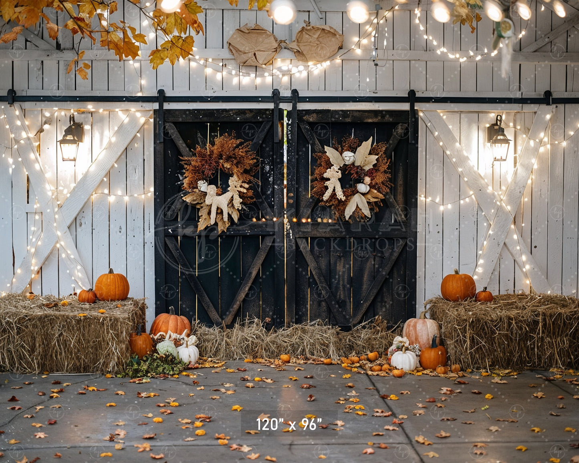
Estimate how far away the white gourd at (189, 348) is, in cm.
530.5
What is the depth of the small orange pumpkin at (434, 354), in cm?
511.7
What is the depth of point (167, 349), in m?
5.199
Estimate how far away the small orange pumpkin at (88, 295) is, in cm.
535.2
